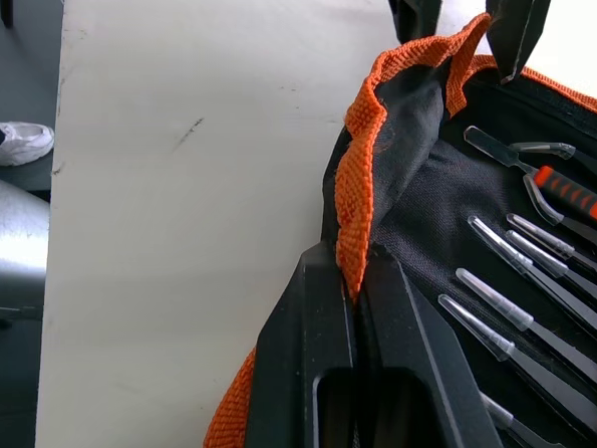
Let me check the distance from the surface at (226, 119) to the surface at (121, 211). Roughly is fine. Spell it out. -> Six centimetres
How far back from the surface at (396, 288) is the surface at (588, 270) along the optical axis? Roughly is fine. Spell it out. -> Seven centimetres
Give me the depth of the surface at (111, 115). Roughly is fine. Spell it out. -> Fifteen centimetres
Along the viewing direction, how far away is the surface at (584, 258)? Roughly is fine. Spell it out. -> Fourteen centimetres
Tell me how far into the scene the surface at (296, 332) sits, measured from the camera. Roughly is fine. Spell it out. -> Six centimetres
